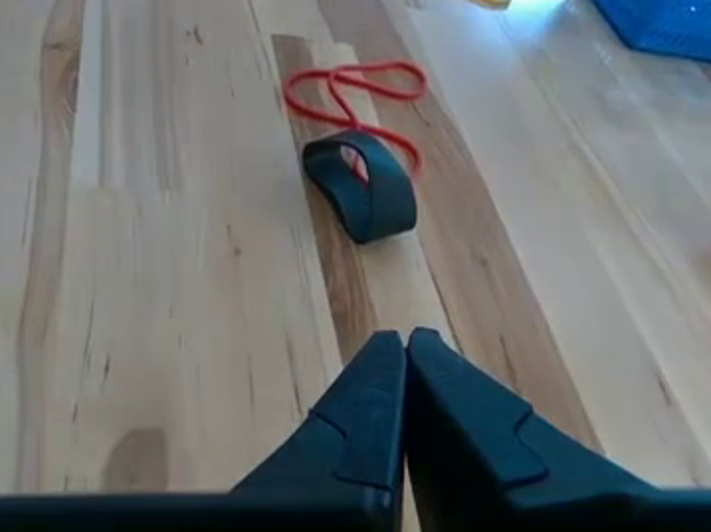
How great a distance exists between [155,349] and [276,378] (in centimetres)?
3.8

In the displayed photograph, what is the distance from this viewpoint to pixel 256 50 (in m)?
0.31

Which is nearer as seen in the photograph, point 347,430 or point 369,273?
point 347,430

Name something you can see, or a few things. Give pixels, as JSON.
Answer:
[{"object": "thick dark band", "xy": [367, 184]}]

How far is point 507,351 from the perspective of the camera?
239mm

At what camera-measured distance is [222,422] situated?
0.624 ft

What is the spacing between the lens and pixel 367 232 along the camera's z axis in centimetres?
24.3

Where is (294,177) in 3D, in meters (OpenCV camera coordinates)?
(-0.025, -0.037, 0.262)

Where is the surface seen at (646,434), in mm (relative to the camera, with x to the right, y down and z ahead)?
(105, 61, 234)

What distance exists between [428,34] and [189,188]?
0.640 feet

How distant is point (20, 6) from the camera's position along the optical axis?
0.919 ft

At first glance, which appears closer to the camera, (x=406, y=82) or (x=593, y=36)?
(x=406, y=82)

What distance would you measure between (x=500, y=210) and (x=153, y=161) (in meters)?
0.15

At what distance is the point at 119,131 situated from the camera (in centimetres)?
25.0

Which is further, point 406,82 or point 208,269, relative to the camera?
point 406,82

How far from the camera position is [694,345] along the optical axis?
271mm

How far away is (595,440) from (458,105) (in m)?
0.18

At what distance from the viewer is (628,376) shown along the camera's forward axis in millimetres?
249
